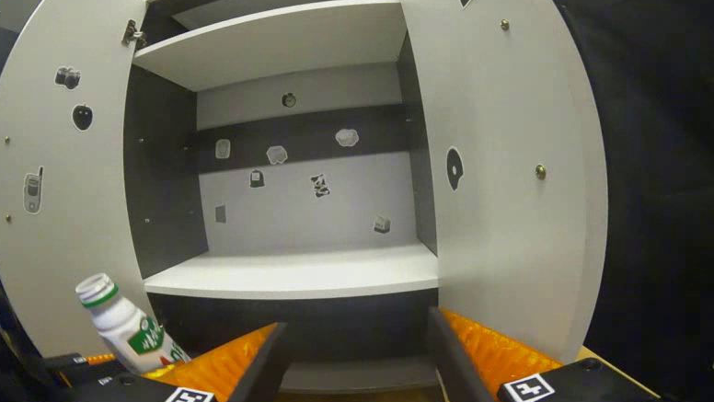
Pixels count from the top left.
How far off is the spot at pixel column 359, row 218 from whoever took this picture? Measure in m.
0.766 m
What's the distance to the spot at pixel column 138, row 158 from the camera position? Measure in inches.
17.4 in
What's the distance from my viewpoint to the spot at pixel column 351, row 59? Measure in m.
0.601 m
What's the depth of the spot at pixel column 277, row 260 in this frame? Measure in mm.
604 mm
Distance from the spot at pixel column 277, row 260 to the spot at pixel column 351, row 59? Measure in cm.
53.4 cm
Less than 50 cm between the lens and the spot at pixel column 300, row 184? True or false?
False
